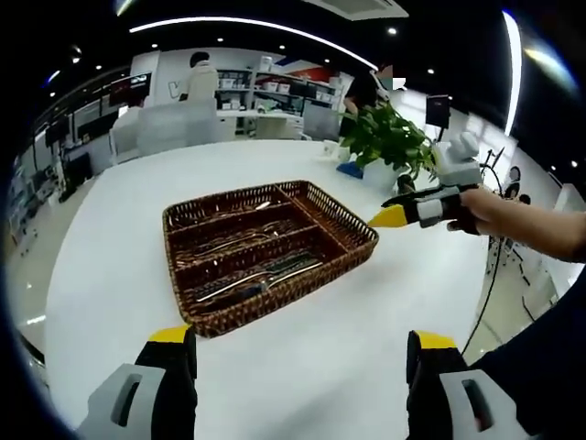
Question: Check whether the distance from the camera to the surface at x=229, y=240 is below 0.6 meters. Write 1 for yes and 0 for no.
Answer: 1

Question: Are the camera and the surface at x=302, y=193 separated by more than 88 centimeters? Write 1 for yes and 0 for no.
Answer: 0

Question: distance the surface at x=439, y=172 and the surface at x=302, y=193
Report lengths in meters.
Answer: about 0.347 meters

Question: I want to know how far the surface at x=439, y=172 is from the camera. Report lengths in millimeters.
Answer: about 210 millimeters

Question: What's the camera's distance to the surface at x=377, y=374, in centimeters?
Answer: about 19.6 centimeters

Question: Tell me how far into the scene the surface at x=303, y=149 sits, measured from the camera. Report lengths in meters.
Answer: about 0.921 meters

